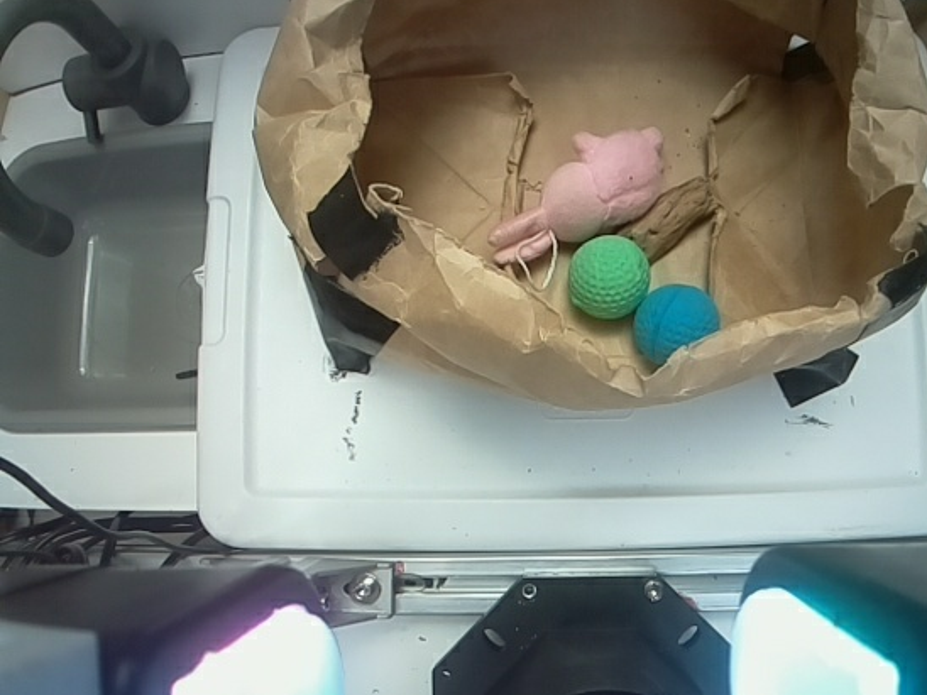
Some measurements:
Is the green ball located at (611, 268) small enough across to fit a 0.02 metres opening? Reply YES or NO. NO
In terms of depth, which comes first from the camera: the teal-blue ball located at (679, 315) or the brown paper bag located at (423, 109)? the teal-blue ball
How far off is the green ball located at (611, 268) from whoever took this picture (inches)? 10.2 inches
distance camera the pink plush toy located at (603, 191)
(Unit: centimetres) 25.9 centimetres
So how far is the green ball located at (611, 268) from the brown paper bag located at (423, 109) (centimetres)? 13.8 centimetres
